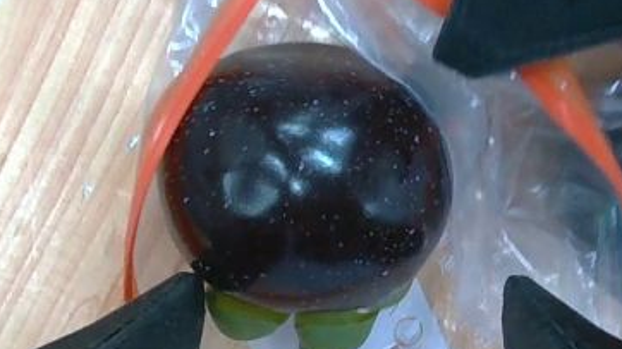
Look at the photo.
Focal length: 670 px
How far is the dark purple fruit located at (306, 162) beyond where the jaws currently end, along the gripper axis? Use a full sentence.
For the fingertips to be even with the dark purple fruit located at (306, 162), the arm must advance 0.8cm.
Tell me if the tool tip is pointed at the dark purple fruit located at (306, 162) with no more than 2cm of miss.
no
